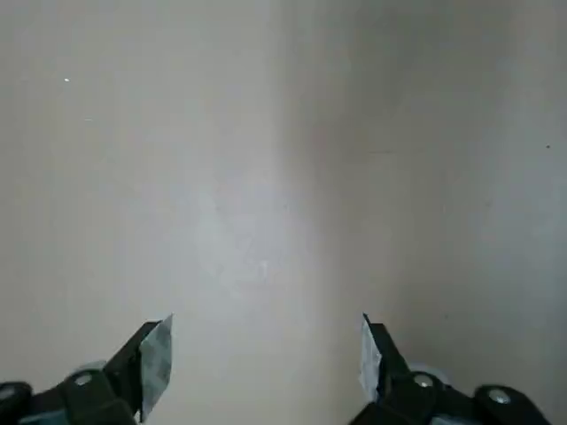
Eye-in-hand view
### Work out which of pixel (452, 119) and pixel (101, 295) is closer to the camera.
pixel (452, 119)

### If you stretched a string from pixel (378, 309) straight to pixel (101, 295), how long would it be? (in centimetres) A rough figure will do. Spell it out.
thirty-six centimetres

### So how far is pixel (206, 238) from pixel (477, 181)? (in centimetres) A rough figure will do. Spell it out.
thirty-three centimetres

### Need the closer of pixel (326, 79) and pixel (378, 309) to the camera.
pixel (326, 79)

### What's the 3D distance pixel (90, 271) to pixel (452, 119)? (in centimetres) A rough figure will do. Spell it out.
forty-eight centimetres

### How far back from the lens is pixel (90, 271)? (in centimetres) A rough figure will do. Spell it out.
forty-five centimetres

